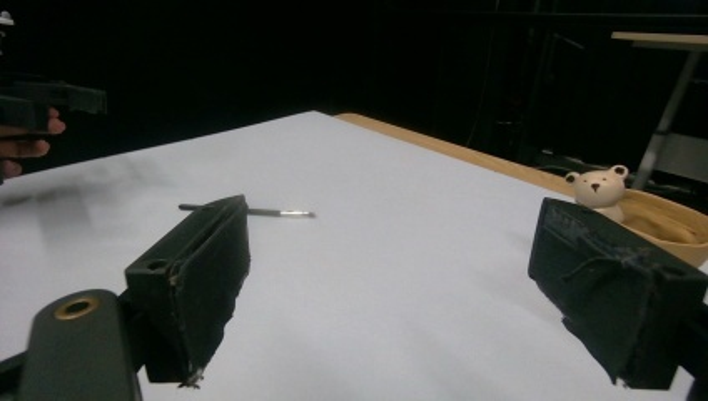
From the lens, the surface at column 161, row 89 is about 1013 mm away.
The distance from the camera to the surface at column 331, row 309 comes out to 268 mm.
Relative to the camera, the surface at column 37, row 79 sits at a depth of 375 mm.
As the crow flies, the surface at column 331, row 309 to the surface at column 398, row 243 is 102 mm.
